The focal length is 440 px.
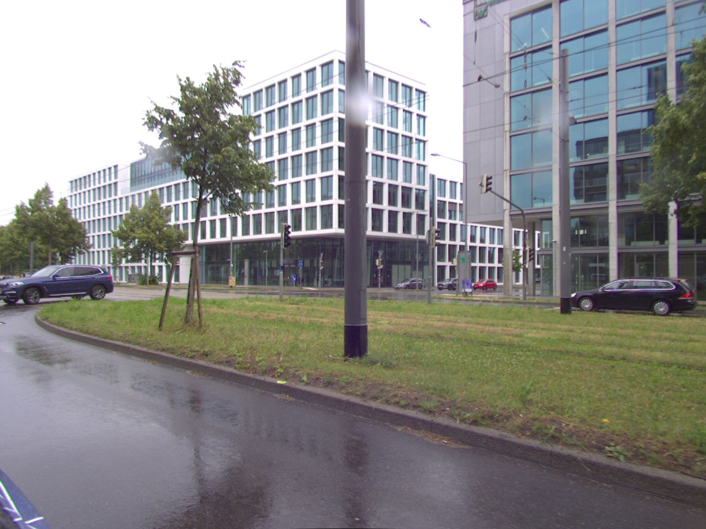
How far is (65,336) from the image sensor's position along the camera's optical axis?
9.58 meters

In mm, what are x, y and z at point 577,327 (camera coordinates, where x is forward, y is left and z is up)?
(12389, -6278, -1706)

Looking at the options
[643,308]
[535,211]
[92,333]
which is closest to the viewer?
[92,333]

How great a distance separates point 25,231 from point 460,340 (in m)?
51.8

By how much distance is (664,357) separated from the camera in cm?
753

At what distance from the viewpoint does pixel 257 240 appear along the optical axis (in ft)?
201

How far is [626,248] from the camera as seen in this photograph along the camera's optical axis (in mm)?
35366

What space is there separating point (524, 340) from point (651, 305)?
450 inches

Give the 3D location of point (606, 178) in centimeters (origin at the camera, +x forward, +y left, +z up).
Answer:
(3474, -1989, 655)

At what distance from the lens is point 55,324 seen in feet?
35.5

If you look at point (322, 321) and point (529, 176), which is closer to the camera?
point (322, 321)

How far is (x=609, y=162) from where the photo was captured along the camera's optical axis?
3458cm

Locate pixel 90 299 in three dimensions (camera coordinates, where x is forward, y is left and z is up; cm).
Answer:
(2058, 1238, -162)

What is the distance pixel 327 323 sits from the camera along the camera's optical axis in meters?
12.5

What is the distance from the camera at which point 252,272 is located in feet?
214

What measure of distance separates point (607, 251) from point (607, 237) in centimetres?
116

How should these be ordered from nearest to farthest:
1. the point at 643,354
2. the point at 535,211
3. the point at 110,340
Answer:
the point at 643,354 → the point at 110,340 → the point at 535,211

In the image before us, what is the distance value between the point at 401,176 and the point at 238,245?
25.5 metres

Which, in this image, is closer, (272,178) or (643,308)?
(272,178)

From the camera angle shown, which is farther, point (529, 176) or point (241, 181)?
point (529, 176)

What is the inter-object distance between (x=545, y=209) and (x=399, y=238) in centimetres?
2347

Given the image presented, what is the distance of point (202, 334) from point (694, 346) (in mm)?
9661

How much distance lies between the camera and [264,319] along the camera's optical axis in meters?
13.4
